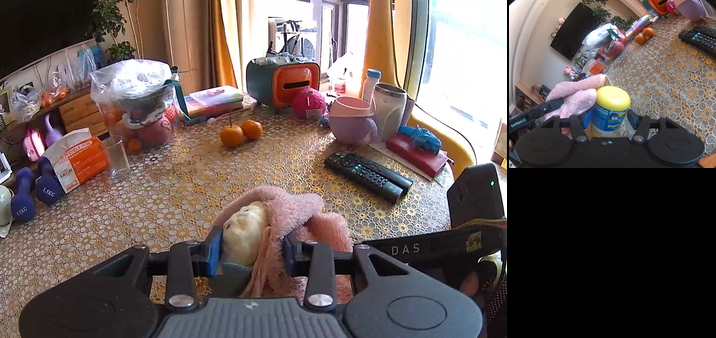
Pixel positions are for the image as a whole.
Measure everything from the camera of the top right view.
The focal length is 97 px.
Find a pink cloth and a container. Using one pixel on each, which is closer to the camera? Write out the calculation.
Pink cloth: pixel (576, 94), depth ≈ 13.5 cm
Container: pixel (609, 113), depth ≈ 11.5 cm
Depths: 11.5 < 13.5
Closer: container
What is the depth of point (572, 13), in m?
1.353
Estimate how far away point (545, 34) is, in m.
1.575
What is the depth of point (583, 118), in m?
0.094
